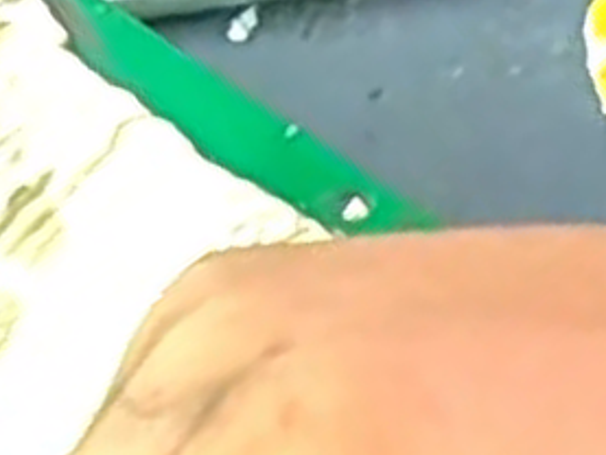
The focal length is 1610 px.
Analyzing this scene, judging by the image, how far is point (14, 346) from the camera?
0.535 feet

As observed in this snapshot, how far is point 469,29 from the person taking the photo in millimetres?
233

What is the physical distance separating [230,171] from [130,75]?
17mm

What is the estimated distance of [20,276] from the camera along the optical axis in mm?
167

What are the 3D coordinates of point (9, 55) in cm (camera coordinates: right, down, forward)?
(-3.3, -1.9, 18.1)

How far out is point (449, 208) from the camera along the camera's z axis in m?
0.216

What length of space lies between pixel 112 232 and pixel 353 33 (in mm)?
75

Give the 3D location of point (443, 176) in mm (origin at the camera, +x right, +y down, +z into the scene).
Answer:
(19, -7, 220)

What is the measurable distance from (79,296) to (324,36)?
0.263 feet

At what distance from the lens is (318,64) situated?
0.756 ft

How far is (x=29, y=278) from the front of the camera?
0.167 meters

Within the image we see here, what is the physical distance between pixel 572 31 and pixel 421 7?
2.2cm

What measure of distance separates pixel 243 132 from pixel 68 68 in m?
0.021

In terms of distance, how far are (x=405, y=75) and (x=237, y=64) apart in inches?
0.95

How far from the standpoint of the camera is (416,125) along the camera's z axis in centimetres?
22.4

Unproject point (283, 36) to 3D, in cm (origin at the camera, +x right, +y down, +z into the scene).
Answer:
(-0.3, -2.8, 23.3)

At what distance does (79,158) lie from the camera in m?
0.174

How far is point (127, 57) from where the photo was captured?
0.182 metres
